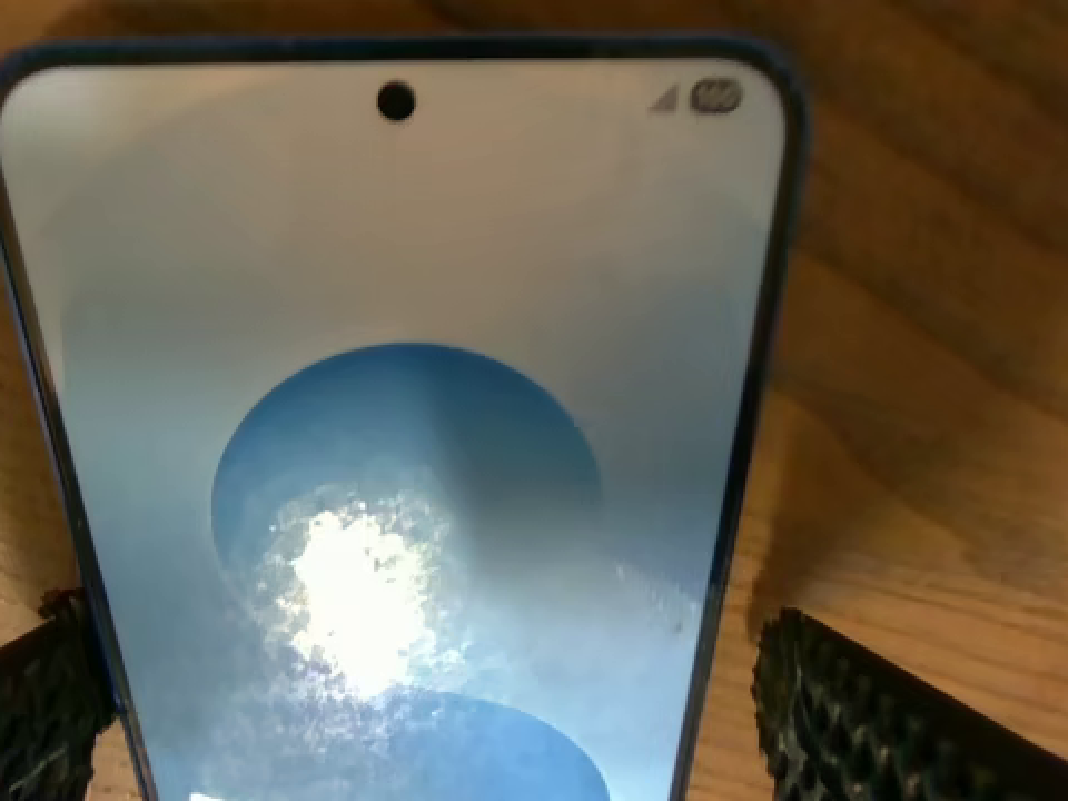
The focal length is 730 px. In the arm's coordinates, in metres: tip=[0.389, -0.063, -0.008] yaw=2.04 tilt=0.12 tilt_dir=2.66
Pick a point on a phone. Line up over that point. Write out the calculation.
Phone: at (394, 256)
Spot straight below the gripper: (429, 657)
Gap right in the picture ≈ -0.004 m
Gap up in the picture ≈ 0.054 m
Picture right, in the arm's axes = (cos(yaw), sin(yaw)) = (cos(2.04), sin(2.04)) = (-0.452, 0.892)
Picture up, in the arm's axes = (-sin(yaw), cos(yaw)) = (-0.892, -0.452)
Move = gap right × picture right + gap up × picture up = -0.004 × (-0.452, 0.892) + 0.054 × (-0.892, -0.452) = (-0.046, -0.028) m
Target = tip + move = (0.389, -0.063) + (-0.046, -0.028) = (0.343, -0.091) m
Length of the move = √((-0.046)² + (-0.028)²) = 0.054 m
Lined up already (within 0.02 m)? 0.054 ≥ 0.02, so no
